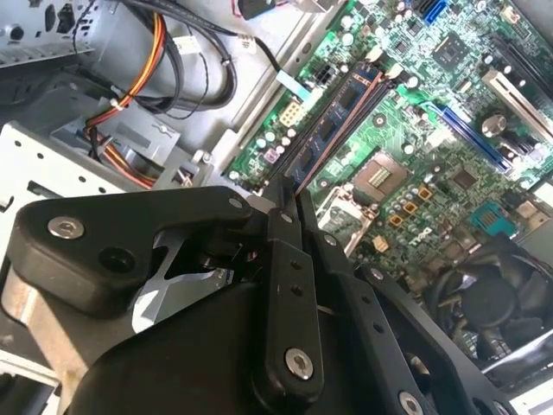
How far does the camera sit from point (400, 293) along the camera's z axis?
0.364 feet

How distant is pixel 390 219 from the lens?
339 mm

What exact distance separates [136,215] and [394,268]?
1.130 ft

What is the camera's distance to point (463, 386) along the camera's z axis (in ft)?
0.26

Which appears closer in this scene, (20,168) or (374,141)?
(20,168)

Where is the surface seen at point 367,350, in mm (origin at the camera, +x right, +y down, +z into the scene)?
(19, 30, 72)

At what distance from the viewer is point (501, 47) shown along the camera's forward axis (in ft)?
0.87

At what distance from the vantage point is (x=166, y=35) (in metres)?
0.24

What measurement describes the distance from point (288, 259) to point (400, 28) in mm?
245

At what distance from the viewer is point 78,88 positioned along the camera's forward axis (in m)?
0.25

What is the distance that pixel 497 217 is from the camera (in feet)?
1.06

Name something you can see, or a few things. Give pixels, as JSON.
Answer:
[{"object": "ram", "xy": [332, 130]}]

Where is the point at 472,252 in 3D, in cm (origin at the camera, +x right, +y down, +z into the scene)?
(17.8, 4.2, 30.8)

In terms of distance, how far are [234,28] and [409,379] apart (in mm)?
276

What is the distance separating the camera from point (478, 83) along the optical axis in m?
0.28

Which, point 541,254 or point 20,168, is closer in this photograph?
point 20,168

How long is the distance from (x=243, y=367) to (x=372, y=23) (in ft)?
0.89

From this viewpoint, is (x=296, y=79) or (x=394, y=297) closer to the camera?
(x=394, y=297)
